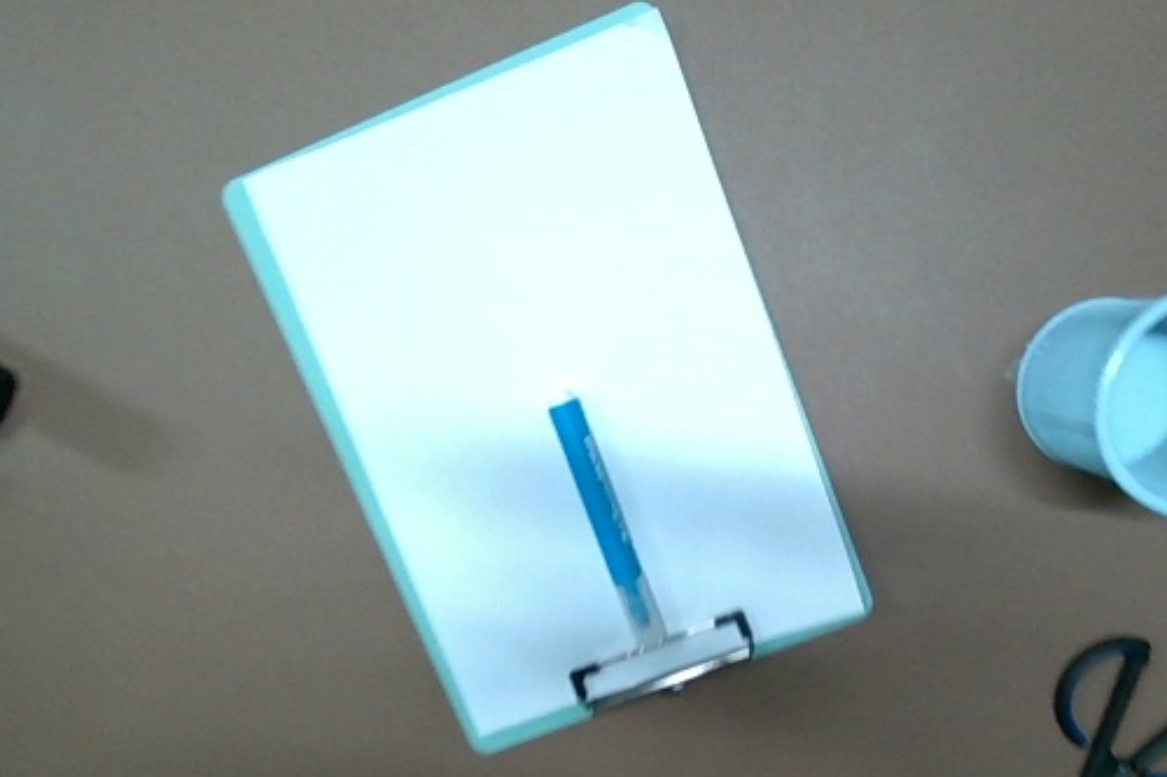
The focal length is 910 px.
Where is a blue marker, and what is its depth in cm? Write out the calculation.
Position in the image: (584, 460)
Endpoints: (562, 401), (653, 644)
Size in the image = sqrt((653 - 562)^2 + (644 - 401)^2) = 259 px
Physical size ≈ 12.9 cm
Distance from the camera = focal length * physical size / size in the image = 910 * 12.9 / 259 = 45.3 cm
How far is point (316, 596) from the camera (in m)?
0.46
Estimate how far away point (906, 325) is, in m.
0.43
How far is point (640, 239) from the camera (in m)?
0.42
